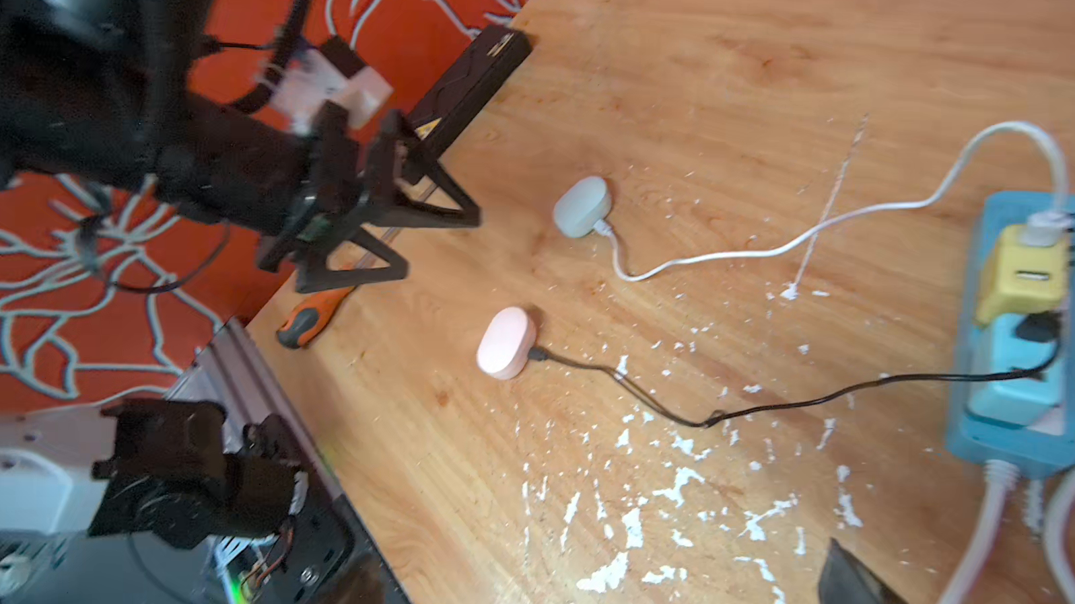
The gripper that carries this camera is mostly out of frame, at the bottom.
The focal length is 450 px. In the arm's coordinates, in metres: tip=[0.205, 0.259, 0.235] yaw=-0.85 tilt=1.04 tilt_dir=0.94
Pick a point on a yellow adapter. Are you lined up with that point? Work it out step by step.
Yellow adapter: at (1020, 272)
Going straight down, the gripper lands at: (731, 599)
Offset right in the image: about 0.169 m
Offset up in the image: about 0.131 m
Image right, in the arm's axes = (cos(yaw), sin(yaw)) = (cos(-0.85), sin(-0.85)) = (0.660, -0.751)
Image up, in the arm's axes = (-sin(yaw), cos(yaw)) = (0.751, 0.660)
Move = offset right * image right + offset up * image up = 0.169 * (0.660, -0.751) + 0.131 * (0.751, 0.660) = (0.210, -0.040) m
New position = tip + move = (0.205, 0.259) + (0.210, -0.040) = (0.415, 0.219) m
Length of the move = sqrt(0.210^2 + (-0.040)^2) = 0.214 m
Lined up (within 0.02 m)? 0.214 >= 0.02, so no
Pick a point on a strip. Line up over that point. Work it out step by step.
Strip: at (1020, 452)
Going straight down, the gripper lands at: (731, 599)
Offset right in the image: about 0.158 m
Offset up in the image: about 0.061 m
Image right, in the arm's axes = (cos(yaw), sin(yaw)) = (cos(-0.85), sin(-0.85)) = (0.660, -0.751)
Image up, in the arm's axes = (-sin(yaw), cos(yaw)) = (0.751, 0.660)
Move = offset right * image right + offset up * image up = 0.158 * (0.660, -0.751) + 0.061 * (0.751, 0.660) = (0.150, -0.078) m
New position = tip + move = (0.205, 0.259) + (0.150, -0.078) = (0.355, 0.181) m
Length of the move = sqrt(0.150^2 + (-0.078)^2) = 0.169 m
Lined up before the move (within 0.02 m)? 0.169 >= 0.02, so no
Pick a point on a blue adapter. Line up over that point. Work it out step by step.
Blue adapter: at (1013, 386)
Going straight down, the gripper lands at: (731, 599)
Offset right in the image: about 0.151 m
Offset up in the image: about 0.082 m
Image right, in the arm's axes = (cos(yaw), sin(yaw)) = (cos(-0.85), sin(-0.85)) = (0.660, -0.751)
Image up, in the arm's axes = (-sin(yaw), cos(yaw)) = (0.751, 0.660)
Move = offset right * image right + offset up * image up = 0.151 * (0.660, -0.751) + 0.082 * (0.751, 0.660) = (0.161, -0.059) m
New position = tip + move = (0.205, 0.259) + (0.161, -0.059) = (0.366, 0.200) m
Length of the move = sqrt(0.161^2 + (-0.059)^2) = 0.171 m
Lined up before the move (within 0.02 m)? 0.171 >= 0.02, so no
